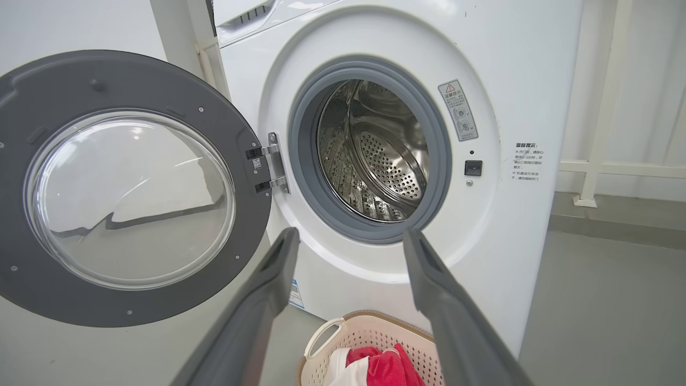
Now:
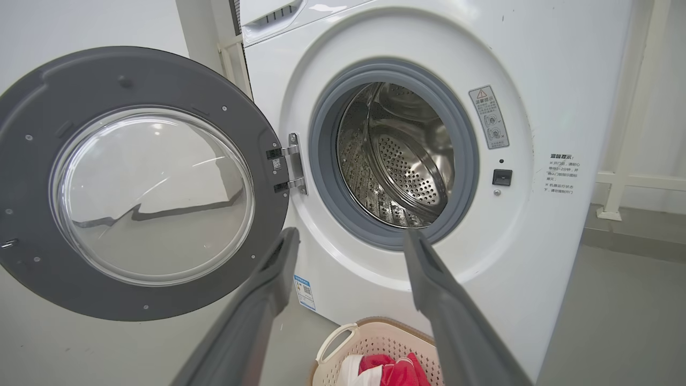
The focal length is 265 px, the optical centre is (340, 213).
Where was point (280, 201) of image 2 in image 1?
[262, 200]
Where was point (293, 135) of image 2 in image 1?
[273, 134]
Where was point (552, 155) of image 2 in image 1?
[517, 144]
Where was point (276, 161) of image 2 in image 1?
[256, 160]
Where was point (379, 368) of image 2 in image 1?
[366, 359]
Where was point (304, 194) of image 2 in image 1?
[287, 193]
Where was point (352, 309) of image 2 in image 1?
[338, 304]
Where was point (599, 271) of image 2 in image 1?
[576, 256]
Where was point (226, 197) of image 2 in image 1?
[210, 200]
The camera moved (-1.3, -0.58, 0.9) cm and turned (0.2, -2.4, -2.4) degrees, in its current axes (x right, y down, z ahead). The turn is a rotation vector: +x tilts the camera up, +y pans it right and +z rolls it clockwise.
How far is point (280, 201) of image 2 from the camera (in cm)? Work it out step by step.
In image 1: (262, 200)
Lens distortion: small
With the camera's turn undone = (262, 200) rotated by (-0.2, 2.4, 2.4) degrees = (275, 198)
Disparity in x = 275 - 280 = -5 px, too small to triangulate
Depth by eye ≈ 58.2 cm
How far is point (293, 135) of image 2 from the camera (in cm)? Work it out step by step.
In image 1: (273, 134)
Lens distortion: small
With the camera's turn undone = (273, 134) rotated by (-0.2, 2.4, 2.4) degrees = (288, 133)
Disparity in x = 288 - 293 = -5 px, too small to triangulate
Depth by eye ≈ 57.2 cm
